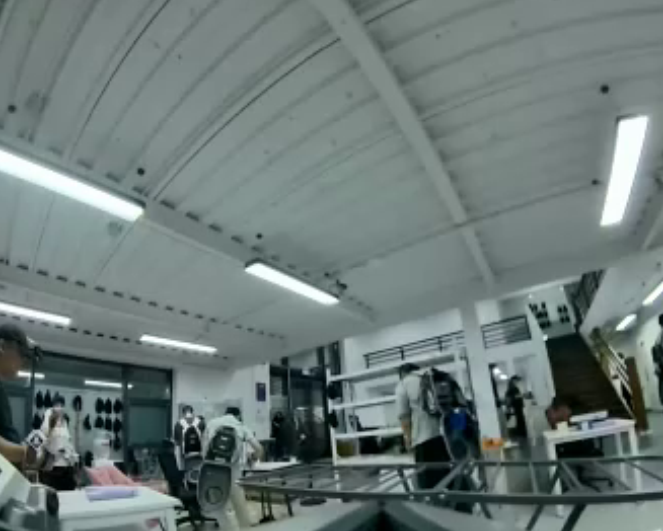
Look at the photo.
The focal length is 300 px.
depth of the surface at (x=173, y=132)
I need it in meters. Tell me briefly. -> Around 1.99 metres.
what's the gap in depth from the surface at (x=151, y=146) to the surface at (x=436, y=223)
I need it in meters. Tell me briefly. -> The surface at (x=436, y=223) sits 0.90 metres further back.
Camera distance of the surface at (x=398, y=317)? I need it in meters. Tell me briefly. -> About 4.50 metres from the camera.
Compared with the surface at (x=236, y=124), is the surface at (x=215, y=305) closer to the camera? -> No.
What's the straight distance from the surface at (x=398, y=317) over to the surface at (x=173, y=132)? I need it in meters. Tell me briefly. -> About 3.64 metres apart.
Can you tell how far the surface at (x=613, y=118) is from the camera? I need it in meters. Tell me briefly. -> Its depth is about 1.67 metres.
